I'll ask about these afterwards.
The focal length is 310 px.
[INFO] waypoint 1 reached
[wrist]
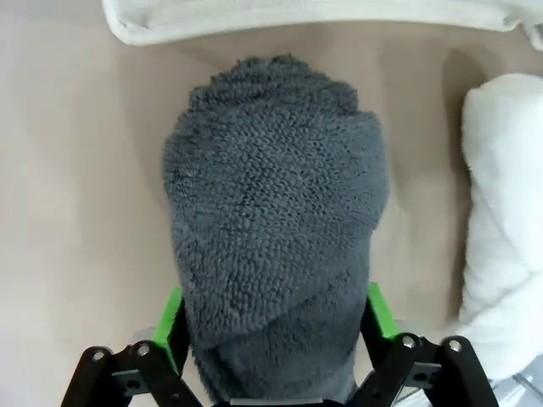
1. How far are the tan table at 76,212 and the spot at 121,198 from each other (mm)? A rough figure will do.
Best guess: 27 mm.
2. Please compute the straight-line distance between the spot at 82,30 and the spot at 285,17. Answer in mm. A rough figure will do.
It comes to 102 mm.
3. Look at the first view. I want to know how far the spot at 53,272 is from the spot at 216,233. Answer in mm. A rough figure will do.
They're about 123 mm apart.
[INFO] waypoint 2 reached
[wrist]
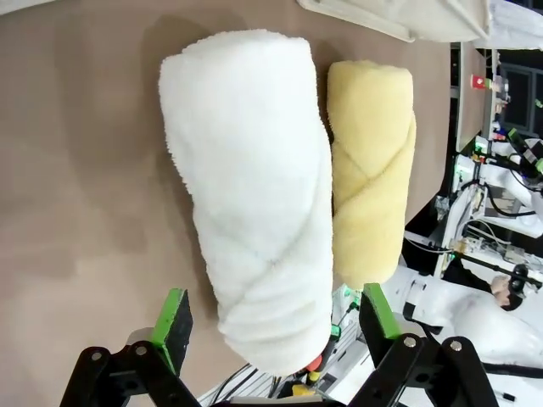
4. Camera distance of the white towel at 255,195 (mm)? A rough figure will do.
139 mm.
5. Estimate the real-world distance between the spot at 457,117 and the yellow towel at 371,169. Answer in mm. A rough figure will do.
It's about 1416 mm.
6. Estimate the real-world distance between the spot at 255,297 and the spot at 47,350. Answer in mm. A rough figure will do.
The distance is about 134 mm.
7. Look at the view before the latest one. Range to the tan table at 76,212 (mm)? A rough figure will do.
Around 137 mm.
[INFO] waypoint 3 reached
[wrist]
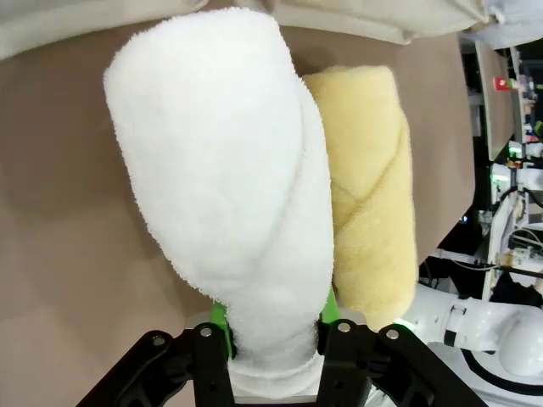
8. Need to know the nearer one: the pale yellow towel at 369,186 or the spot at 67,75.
The spot at 67,75 is closest.
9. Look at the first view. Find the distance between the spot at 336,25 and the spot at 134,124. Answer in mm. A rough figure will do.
My estimate is 116 mm.
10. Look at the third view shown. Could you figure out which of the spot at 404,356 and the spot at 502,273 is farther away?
The spot at 502,273.
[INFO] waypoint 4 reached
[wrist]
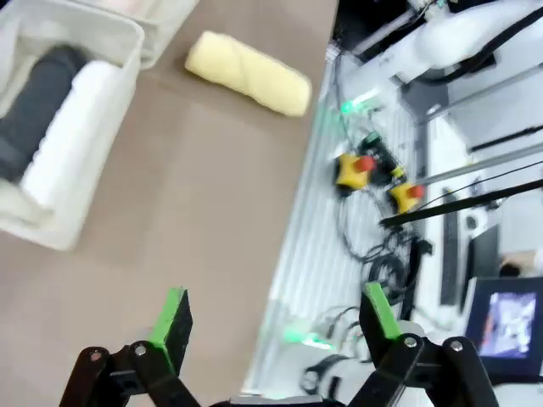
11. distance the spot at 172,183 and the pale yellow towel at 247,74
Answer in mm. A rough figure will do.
Roughly 213 mm in a straight line.
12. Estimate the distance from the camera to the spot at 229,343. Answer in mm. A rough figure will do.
Close to 443 mm.
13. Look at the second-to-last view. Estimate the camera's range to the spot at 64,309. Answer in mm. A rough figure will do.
It's 144 mm away.
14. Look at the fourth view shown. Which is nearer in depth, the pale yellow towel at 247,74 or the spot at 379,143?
I'd say the pale yellow towel at 247,74.
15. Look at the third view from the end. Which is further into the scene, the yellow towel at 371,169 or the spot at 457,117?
Probably the spot at 457,117.
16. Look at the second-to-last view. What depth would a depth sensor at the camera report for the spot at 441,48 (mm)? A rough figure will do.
It's 439 mm away.
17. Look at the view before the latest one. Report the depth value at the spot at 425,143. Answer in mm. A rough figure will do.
The depth is 394 mm.
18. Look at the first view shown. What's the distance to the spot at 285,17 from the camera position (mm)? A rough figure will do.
I'd say 130 mm.
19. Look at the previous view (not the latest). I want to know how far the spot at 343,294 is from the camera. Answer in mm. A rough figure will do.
257 mm or so.
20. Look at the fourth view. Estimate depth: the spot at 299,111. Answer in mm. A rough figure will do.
About 527 mm from the camera.
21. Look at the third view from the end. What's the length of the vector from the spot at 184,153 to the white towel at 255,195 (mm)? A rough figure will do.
Looks like 39 mm.
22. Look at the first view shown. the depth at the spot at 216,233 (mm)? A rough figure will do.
It's 89 mm away.
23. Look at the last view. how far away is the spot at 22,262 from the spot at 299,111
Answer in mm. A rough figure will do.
~504 mm
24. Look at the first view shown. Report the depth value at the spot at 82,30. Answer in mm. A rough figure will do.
The spot at 82,30 sits about 114 mm away.
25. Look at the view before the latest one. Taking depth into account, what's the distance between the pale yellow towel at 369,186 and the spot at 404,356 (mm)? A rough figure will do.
roughly 141 mm
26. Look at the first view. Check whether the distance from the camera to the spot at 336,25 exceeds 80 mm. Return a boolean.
true
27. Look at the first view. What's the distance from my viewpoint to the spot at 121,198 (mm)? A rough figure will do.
Roughly 141 mm.
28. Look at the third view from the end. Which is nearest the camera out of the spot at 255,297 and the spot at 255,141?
The spot at 255,141 is in front.
